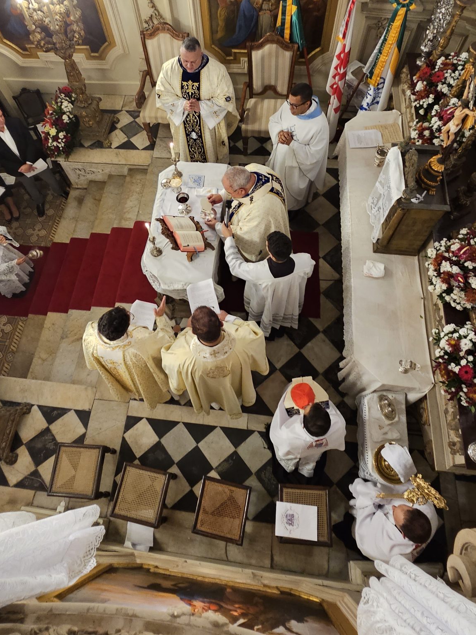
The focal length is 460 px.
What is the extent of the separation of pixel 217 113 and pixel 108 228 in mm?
2364

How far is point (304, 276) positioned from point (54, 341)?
342 centimetres

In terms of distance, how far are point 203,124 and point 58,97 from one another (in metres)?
2.75

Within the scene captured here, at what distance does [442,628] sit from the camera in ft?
5.35

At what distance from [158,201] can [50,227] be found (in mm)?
2814

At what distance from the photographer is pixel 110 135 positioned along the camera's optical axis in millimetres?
7127

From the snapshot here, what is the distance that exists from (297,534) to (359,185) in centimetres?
344

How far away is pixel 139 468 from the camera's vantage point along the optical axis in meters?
4.59

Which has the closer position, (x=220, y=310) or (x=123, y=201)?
(x=220, y=310)

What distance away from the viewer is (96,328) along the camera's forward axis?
410 centimetres

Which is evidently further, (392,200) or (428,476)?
(428,476)

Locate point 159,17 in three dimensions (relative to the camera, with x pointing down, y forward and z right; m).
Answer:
(-4.47, 6.06, -1.18)

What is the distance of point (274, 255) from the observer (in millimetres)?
3947

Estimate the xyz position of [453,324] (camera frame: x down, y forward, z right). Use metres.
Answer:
(0.01, 3.71, 1.68)

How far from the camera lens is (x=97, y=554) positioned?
12.5 feet

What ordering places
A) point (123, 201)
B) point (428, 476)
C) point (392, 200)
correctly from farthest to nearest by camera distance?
point (123, 201), point (428, 476), point (392, 200)

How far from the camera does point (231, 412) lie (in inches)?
192

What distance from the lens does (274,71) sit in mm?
6164

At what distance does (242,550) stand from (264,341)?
1.94 metres

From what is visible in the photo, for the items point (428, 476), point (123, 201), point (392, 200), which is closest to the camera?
point (392, 200)

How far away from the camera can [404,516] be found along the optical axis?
329 cm

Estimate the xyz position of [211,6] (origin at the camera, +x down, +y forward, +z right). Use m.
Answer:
(-4.47, 5.84, -0.37)
